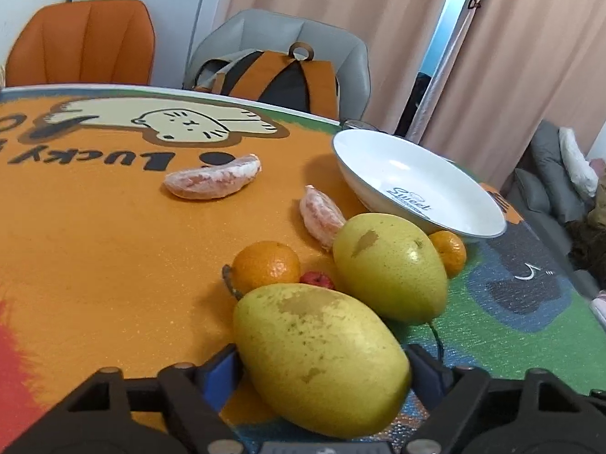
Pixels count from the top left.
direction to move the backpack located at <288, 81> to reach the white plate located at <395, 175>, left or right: right
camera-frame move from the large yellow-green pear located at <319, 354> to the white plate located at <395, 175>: 0.085 meters right, 0.140 meters up and 0.269 meters forward
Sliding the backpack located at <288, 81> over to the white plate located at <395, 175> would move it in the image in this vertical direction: down.
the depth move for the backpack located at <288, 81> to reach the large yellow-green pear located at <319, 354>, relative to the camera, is closer
